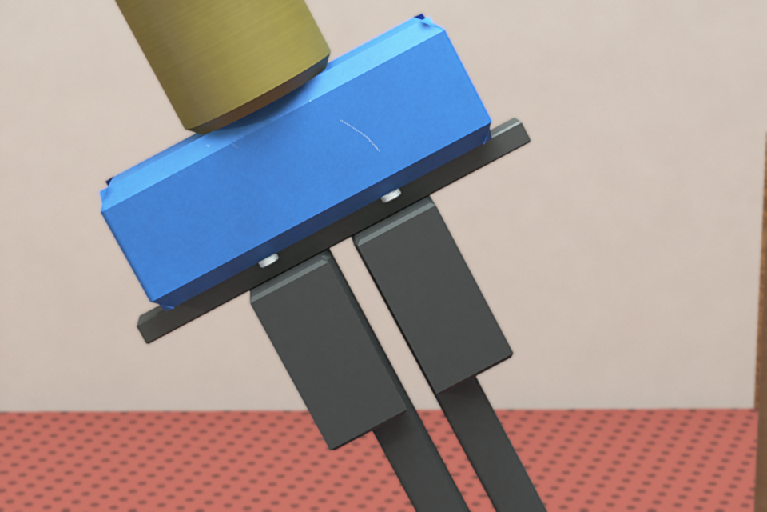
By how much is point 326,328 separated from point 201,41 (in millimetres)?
76

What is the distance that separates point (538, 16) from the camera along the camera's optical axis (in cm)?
305.6

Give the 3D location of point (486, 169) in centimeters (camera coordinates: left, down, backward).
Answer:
(-14.7, -12.3, -312.3)

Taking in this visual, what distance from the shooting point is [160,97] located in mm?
3097

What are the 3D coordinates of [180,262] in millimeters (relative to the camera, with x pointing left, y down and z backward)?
(50, 2, -535)

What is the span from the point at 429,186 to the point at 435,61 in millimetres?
33

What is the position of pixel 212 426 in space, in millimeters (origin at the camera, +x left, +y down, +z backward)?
(247, 247, -3179)

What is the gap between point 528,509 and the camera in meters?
0.553

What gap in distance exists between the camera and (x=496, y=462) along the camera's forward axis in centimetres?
55.0

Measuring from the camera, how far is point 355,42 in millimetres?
3070

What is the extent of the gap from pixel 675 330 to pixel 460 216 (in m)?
0.358

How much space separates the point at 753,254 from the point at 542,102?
0.381 metres

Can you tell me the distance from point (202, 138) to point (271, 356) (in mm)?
2687

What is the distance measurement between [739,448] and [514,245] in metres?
0.428

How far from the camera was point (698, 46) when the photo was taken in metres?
3.066

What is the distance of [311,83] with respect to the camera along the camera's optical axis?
533 millimetres

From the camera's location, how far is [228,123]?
20.87 inches

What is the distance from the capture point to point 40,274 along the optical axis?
3179 millimetres
